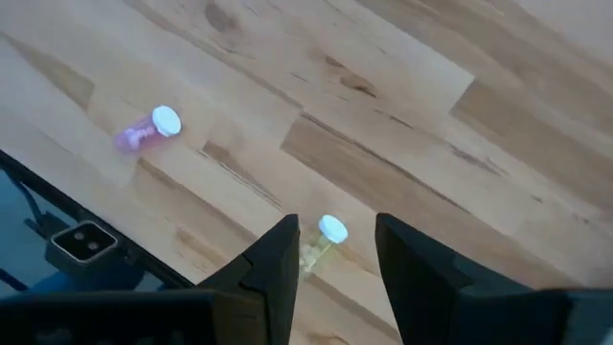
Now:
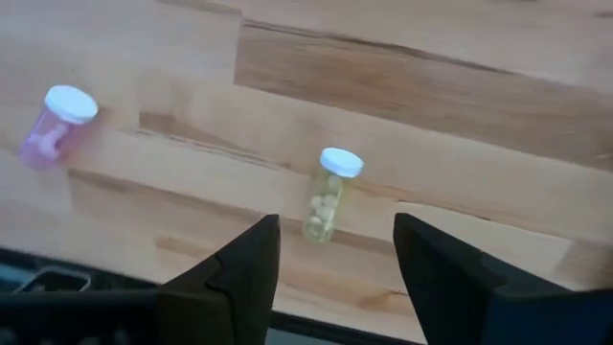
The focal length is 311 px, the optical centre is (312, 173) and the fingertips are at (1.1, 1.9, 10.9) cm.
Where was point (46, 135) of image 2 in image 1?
[137, 131]
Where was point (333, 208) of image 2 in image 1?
[316, 258]
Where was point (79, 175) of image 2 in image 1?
[144, 165]
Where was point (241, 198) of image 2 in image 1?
[252, 224]
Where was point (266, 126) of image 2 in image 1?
[290, 183]
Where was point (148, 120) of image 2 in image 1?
[210, 148]
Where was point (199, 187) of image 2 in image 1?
[225, 205]
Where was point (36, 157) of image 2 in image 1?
[125, 144]
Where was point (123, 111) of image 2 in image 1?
[195, 135]
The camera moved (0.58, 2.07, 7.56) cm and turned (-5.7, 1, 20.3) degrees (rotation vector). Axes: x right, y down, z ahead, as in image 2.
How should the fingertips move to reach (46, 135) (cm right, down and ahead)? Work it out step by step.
Match in image 1: (137, 131)
Lens distortion: small
With the camera's turn undone = (137, 131) rotated by (5.7, -1, -20.3) degrees = (119, 165)
Parallax in x = 119 − 46 = 73 px
Pixels from centre = 119 − 312 = -193 px
Depth = (focal length × move right − pixels from centre × move ahead) ÷ parallax = (311 × 0.58 − (-193) × 7.56) ÷ 73 = (180.38 − (-1459.08)) ÷ 73 = 1639.46 ÷ 73 = 22.5 cm
Right of the camera ≈ -19.6 cm
Down from the camera ≈ -2.8 cm
Offset = (right, down, depth) − fingertips = (-19.6, -2.8, 22.5) − (1.1, 1.9, 10.9) = (-20.7, -4.7, 11.6) cm
Is that point where the fingertips would close? no
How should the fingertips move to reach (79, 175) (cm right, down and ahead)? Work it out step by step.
Match in image 1: (144, 165)
Lens distortion: small
With the camera's turn undone = (144, 165) rotated by (5.7, -1, -20.3) degrees = (140, 195)
Parallax in x = 140 − 79 = 61 px
Pixels from centre = 140 − 312 = -172 px
Depth = (focal length × move right − pixels from centre × move ahead) ÷ parallax = (311 × 0.58 − (-172) × 7.56) ÷ 61 = (180.38 − (-1300.32)) ÷ 61 = 1480.7 ÷ 61 = 24.3 cm
Right of the camera ≈ -18.5 cm
Down from the camera ≈ 0.2 cm
Offset = (right, down, depth) − fingertips = (-18.5, 0.2, 24.3) − (1.1, 1.9, 10.9) = (-19.6, -1.7, 13.4) cm
Is that point where the fingertips would close? no
